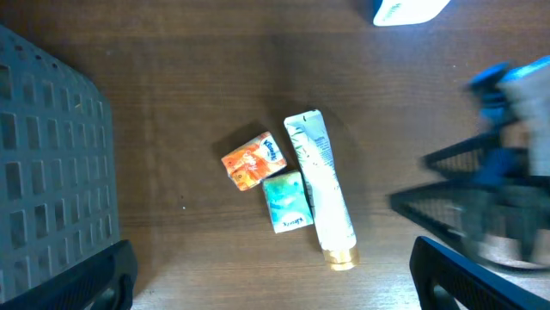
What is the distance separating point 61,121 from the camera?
0.896 ft

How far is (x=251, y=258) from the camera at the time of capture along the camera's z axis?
0.40 metres

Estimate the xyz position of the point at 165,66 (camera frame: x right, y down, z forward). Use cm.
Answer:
(-15.5, -12.5, 39.0)

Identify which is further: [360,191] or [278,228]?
[360,191]

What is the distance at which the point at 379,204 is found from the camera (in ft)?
1.33

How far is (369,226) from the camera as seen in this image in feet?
1.33

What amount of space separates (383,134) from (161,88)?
1.061 feet

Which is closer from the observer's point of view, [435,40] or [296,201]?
[296,201]

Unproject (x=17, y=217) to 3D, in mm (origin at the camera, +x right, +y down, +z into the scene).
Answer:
(-193, 46, 206)

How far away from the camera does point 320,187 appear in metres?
0.35

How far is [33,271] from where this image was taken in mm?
218

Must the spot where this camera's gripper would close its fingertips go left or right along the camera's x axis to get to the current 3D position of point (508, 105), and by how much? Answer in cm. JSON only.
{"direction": "right", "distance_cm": 16.2}

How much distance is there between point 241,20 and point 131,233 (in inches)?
13.34

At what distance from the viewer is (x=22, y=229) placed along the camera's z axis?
0.21m

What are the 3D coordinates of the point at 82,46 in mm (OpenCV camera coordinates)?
(-270, -153, 385)

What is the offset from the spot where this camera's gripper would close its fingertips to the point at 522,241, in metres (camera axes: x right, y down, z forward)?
(0.166, 0.024, 0.090)

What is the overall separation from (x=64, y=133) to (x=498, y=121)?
380mm

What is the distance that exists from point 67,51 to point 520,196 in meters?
0.52

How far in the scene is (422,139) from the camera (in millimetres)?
405

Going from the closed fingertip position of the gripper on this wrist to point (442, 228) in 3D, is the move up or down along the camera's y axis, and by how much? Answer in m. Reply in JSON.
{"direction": "down", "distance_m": 0.024}

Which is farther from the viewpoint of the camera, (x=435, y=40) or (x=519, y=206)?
(x=435, y=40)

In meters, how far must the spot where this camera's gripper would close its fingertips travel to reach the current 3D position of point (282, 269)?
0.33

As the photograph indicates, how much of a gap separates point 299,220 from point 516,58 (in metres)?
0.40

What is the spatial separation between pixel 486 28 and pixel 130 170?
1.819 ft

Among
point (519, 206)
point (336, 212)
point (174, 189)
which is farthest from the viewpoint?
point (174, 189)

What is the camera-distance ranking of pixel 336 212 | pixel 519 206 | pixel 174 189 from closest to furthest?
pixel 519 206 → pixel 336 212 → pixel 174 189

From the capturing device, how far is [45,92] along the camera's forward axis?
25.2 cm
